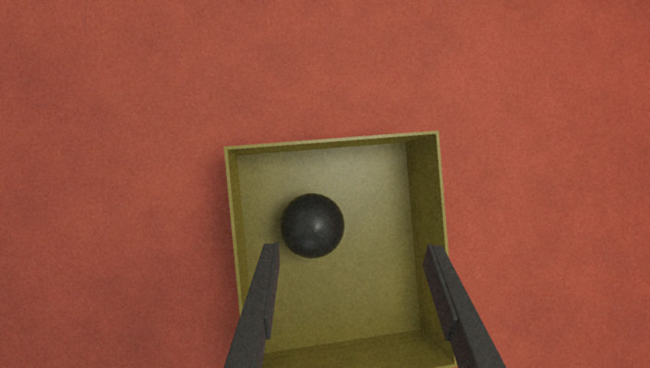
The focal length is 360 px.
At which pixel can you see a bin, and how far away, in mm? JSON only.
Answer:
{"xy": [373, 257], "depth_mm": 353}

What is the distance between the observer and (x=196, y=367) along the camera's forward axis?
335mm

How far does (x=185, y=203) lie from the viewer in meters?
0.33

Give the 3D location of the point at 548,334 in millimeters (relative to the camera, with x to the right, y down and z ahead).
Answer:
(237, 160, 384)

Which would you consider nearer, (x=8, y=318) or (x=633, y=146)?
(x=8, y=318)

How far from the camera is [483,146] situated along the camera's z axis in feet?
1.22

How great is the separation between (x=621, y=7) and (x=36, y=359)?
671mm

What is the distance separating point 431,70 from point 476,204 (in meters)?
0.14

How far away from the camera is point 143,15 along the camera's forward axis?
32.4 cm

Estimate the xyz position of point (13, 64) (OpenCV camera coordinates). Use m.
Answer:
(-0.267, -0.103, 0.311)

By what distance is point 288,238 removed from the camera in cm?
29.6

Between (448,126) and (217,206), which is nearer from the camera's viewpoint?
(217,206)

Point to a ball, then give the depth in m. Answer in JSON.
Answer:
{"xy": [312, 225], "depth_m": 0.288}

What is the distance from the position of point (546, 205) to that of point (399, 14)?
24.9cm

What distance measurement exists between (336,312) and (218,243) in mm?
131

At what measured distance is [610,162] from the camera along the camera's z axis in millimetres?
392

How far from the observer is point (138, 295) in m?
0.33

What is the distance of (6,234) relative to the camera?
312 millimetres

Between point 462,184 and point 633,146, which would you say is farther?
point 633,146
